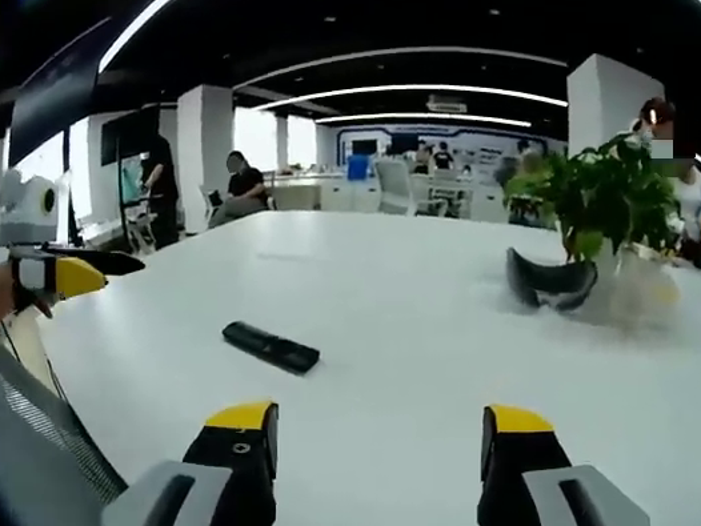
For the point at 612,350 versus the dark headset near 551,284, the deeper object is the dark headset near 551,284.
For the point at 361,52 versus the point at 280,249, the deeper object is the point at 361,52.
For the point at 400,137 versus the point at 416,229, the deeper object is the point at 400,137.
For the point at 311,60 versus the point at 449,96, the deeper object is the point at 449,96.
